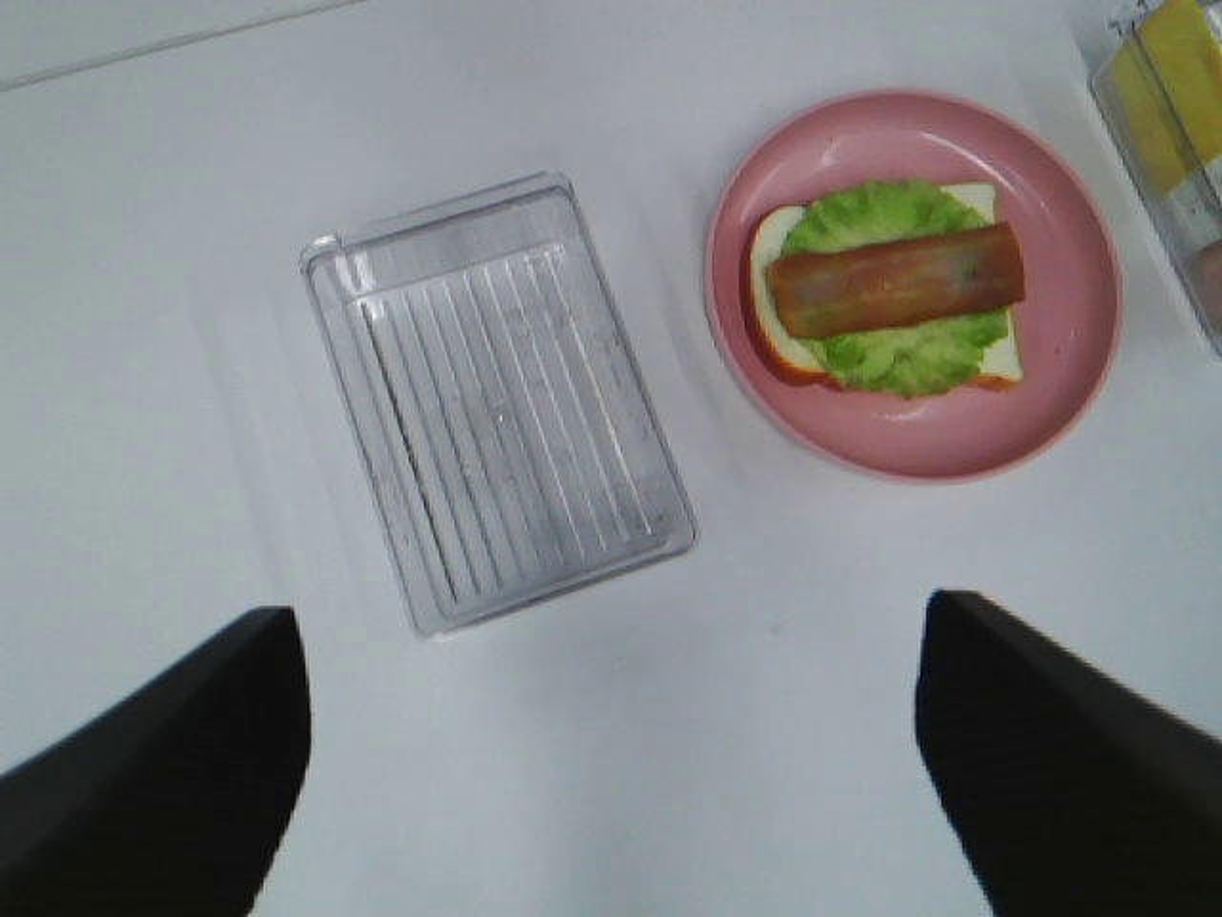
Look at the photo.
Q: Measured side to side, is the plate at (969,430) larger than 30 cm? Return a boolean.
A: False
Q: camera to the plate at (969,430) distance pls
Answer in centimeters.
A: From where the picture was taken, the plate at (969,430) is about 47.8 cm away.
